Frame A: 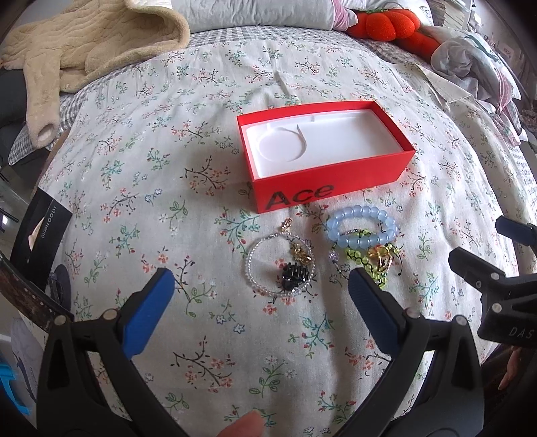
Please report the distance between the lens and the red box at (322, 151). 19.9 centimeters.
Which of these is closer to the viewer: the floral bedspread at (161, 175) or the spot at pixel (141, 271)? The spot at pixel (141, 271).
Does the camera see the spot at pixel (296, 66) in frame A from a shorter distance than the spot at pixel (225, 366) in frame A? No.
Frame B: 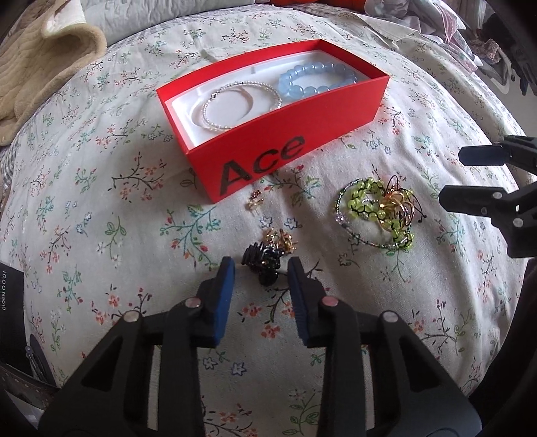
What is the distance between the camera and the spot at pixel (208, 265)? 12.9 centimeters.
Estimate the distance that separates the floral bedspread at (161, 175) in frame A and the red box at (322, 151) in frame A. 18.8 centimeters.
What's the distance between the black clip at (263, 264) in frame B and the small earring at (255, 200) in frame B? 5.0 centimeters.
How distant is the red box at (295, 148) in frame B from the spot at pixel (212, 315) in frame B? 12.3 centimeters.
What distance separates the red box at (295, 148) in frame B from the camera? 14.5 centimeters.
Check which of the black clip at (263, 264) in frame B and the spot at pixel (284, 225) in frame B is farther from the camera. The spot at pixel (284, 225) in frame B.
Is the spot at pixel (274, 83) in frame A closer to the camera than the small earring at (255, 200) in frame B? No.
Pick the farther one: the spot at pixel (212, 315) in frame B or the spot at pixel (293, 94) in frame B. The spot at pixel (293, 94) in frame B.
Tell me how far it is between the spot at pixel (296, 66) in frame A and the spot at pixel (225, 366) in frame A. 51.3 centimeters.
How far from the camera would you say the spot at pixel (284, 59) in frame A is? 36.2 centimeters.
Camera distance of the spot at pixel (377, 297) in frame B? 10.9 centimeters.
